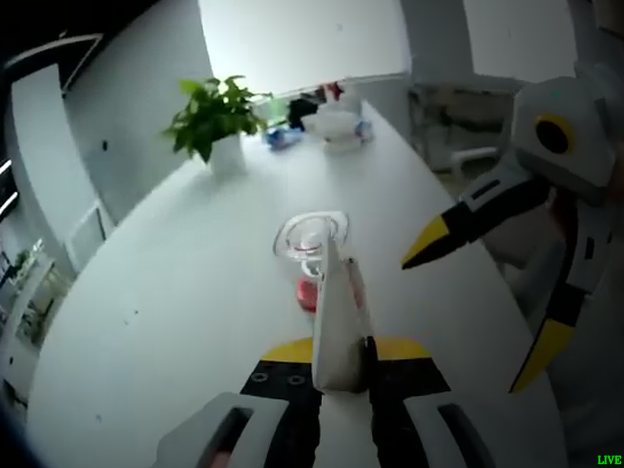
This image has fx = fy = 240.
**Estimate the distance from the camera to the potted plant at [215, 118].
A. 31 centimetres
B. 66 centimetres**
B. 66 centimetres

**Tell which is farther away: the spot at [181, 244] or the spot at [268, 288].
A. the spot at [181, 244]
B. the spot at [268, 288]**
A. the spot at [181, 244]

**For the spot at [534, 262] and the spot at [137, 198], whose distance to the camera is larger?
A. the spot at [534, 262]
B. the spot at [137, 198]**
B. the spot at [137, 198]

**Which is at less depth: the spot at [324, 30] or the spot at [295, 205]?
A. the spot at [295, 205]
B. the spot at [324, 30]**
A. the spot at [295, 205]

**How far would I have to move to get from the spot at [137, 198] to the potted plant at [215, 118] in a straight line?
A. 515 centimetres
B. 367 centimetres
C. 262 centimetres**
C. 262 centimetres

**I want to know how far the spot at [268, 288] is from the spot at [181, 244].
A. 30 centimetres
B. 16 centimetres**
A. 30 centimetres

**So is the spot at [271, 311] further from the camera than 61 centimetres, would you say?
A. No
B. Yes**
A. No

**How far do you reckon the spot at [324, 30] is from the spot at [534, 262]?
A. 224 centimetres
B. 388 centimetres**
A. 224 centimetres

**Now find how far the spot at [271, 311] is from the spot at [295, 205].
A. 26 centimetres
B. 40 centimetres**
A. 26 centimetres

